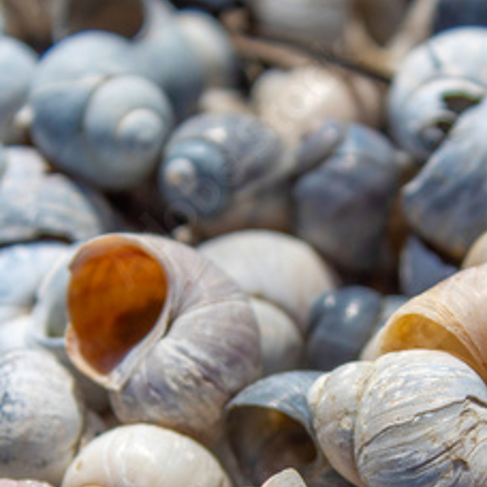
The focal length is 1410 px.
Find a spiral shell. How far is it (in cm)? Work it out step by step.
Pixel: (159, 332)
Edge pixels: (84, 244), (223, 406)
Span in pixels = √((223 - 84)² + (406 - 244)²) = 213 px
Real span ≈ 2.6 cm
Depth = focal length · real span / span in pixels = 1410 · 2.6 / 213 = 17.2 cm
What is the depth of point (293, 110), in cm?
21.2
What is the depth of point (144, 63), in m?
0.203
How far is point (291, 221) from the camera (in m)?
0.202
